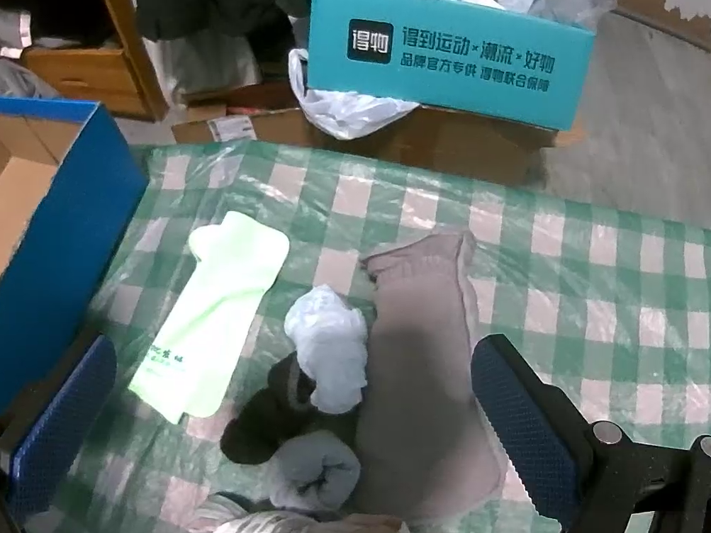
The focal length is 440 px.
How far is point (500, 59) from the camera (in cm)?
43.8
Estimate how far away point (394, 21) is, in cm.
44.7
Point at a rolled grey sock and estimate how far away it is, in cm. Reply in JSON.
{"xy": [317, 470], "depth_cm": 23.1}
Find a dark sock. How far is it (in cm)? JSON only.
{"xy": [271, 417], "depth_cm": 26.3}
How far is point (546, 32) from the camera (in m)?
0.402
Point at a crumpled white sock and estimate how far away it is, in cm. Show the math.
Pixel: (332, 346)
Edges: (297, 362), (368, 336)
Size in pixels = sqrt((368 - 297)**2 + (362 - 336)**2) = 76 px
Real size ~ 4.8 cm
Depth = focal length * real size / size in pixels = 440 * 4.8 / 76 = 27.8 cm
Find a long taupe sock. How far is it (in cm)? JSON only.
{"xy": [424, 367], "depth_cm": 25.4}
